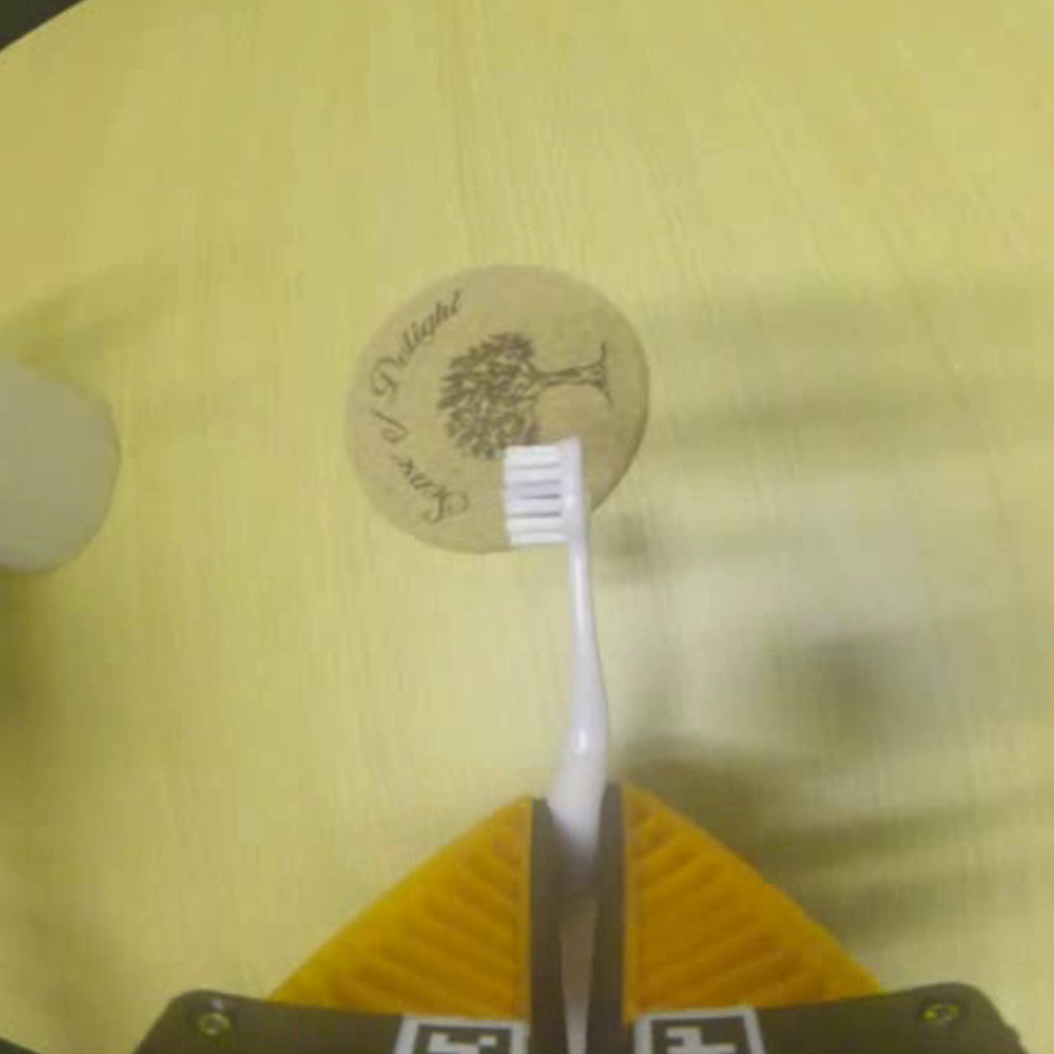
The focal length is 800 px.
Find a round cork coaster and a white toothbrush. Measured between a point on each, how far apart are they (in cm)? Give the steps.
Round cork coaster: pixel (500, 364), depth ≈ 24.6 cm
White toothbrush: pixel (541, 468), depth ≈ 15.8 cm
Difference across the image ≈ 5.0 cm
Depth difference = 24.6 − 15.8 = 8.8 cm
Distance = √(difference across the image² + depth difference²) = √(5.0² + 8.8²) = 10.1 cm
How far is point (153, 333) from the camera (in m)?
0.285
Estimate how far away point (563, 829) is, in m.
0.142
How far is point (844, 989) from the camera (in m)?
0.083
